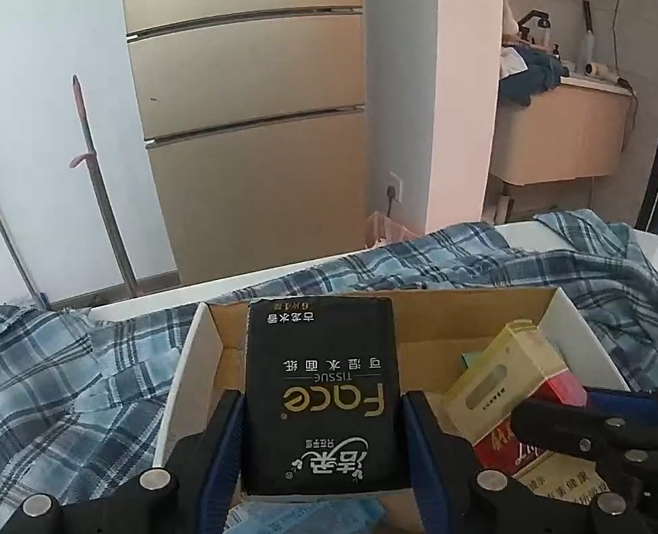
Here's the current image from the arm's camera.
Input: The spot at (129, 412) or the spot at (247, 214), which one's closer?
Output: the spot at (129, 412)
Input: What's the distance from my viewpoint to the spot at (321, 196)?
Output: 1.041 metres
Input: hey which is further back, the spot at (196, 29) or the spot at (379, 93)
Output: the spot at (379, 93)
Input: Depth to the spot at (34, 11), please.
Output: 0.879 metres
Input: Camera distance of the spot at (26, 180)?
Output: 1.157 metres
